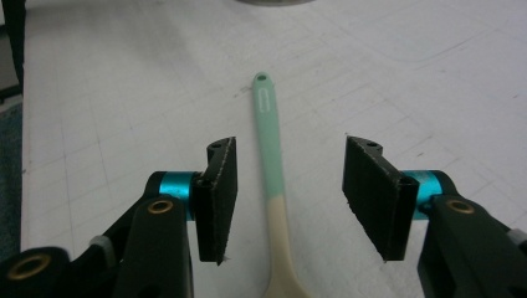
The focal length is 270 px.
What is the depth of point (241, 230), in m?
0.144
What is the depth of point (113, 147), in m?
0.186
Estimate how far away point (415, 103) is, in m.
0.186
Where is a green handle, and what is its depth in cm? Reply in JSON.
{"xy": [264, 96], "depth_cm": 20.3}
